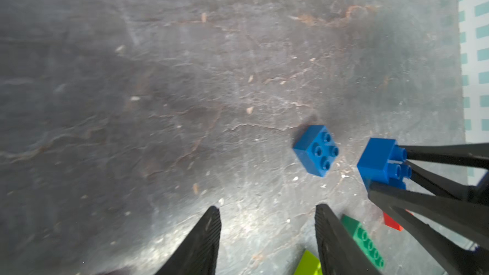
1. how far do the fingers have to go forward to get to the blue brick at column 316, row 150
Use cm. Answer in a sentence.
To be level with the blue brick at column 316, row 150, the gripper must still advance 6.7 centimeters.
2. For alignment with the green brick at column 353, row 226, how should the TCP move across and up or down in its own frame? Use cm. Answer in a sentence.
To center the green brick at column 353, row 226 on the tool axis, the gripper moves 9.1 centimeters to the right and 9.9 centimeters down.
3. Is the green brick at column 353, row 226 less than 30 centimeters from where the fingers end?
yes
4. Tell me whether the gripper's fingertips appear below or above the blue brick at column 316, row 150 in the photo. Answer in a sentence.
In the photo, the gripper's fingertips are below the blue brick at column 316, row 150.
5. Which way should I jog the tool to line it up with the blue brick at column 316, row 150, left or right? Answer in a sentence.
To grasp the blue brick at column 316, row 150, the jaws have to slide right.
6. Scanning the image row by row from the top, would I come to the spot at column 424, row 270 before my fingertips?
No.
